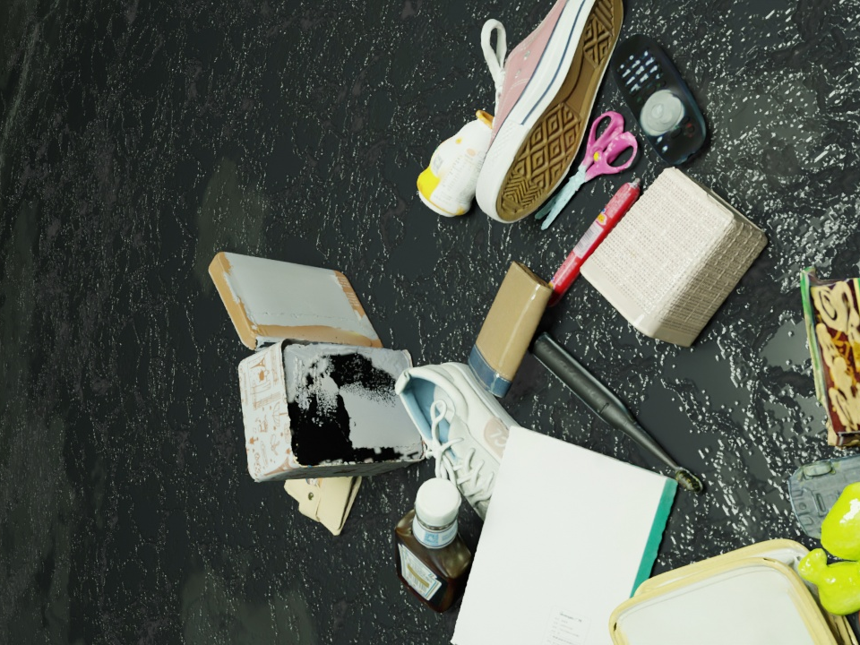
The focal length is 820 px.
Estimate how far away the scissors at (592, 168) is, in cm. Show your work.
Opposite edges: (617, 112), (542, 229)
Real size across the view ≈ 13.2 cm
Apparent size = √((617 − 542)² + (229 − 112)²) = 139 px
Depth = focal length × real size / apparent size = 820 × 13.2 / 139 = 77.9 cm
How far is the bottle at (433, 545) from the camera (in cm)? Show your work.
Opposite edges: (422, 484), (445, 611)
Real size across the view ≈ 11.9 cm
Apparent size = √((445 − 422)² + (611 − 484)²) = 129 px
Depth = focal length × real size / apparent size = 820 × 11.9 / 129 = 75.6 cm
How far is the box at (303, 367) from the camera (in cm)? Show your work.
Opposite edges: (277, 260), (277, 481)
Real size across the view ≈ 23.7 cm
Apparent size = 481 − 260 = 221 px
Depth = focal length × real size / apparent size = 820 × 23.7 / 221 = 87.9 cm
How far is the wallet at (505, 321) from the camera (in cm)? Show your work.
Opposite edges: (534, 273), (483, 383)
Real size across the view ≈ 11.7 cm
Apparent size = √((534 − 483)² + (383 − 273)²) = 121 px
Depth = focal length × real size / apparent size = 820 × 11.7 / 121 = 79.3 cm
